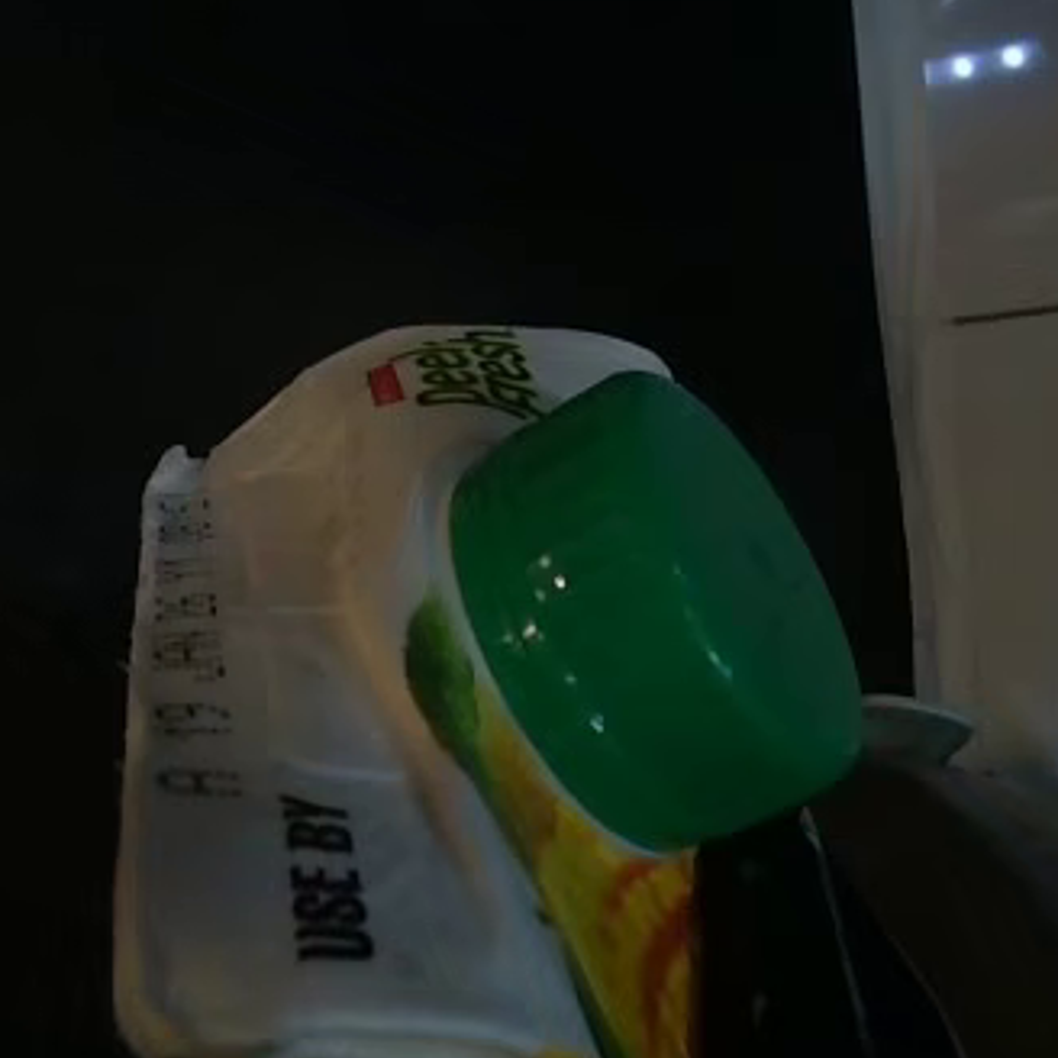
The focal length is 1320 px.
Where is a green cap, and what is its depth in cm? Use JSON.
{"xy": [643, 595], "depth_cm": 6.7}
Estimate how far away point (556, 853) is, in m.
0.070
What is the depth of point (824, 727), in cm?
7.2
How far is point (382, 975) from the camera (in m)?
0.063
